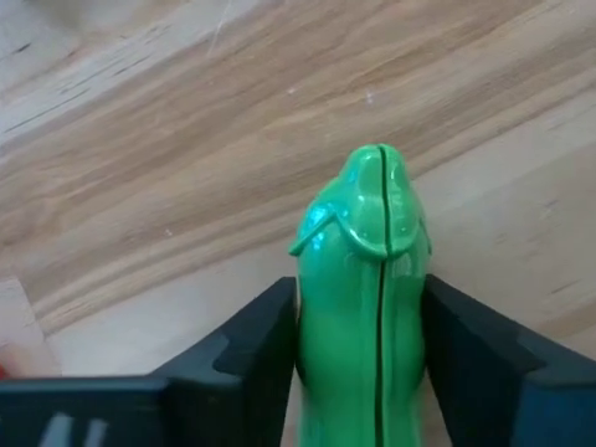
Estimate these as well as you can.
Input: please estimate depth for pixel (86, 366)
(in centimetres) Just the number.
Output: 12.6
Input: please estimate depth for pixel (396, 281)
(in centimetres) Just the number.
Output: 8.4
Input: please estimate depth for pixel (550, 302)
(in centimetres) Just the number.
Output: 10.1
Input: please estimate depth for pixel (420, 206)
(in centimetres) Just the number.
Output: 9.1
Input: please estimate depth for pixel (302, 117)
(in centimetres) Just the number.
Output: 11.2
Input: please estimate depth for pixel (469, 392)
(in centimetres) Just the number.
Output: 7.2
